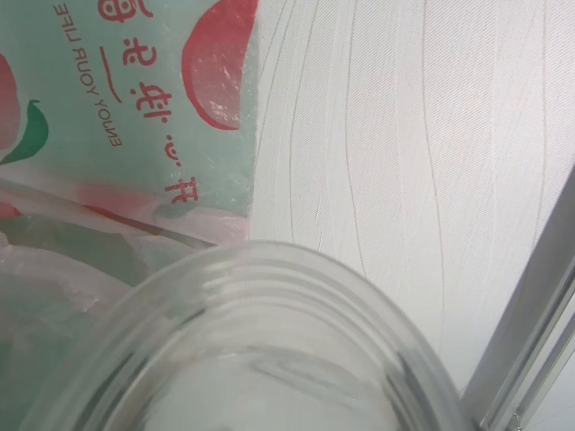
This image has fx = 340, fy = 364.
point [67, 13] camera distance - 5.3 inches
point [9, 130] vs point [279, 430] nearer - point [279, 430]
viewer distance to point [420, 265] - 20.0 inches
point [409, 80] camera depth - 15.9 inches
